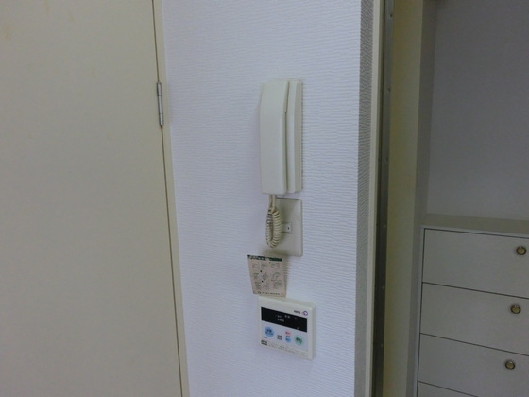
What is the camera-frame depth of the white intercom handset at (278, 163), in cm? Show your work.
Opposite edges: (280, 79), (279, 243)
Physical size across the line of sight ≈ 31.9 cm
Size in pixels = √((280 − 279)² + (243 − 79)²) = 164 px
Focal length ≈ 380 px
Distance = focal length × physical size ÷ size in pixels = 380 × 31.9 ÷ 164 = 73.9 cm
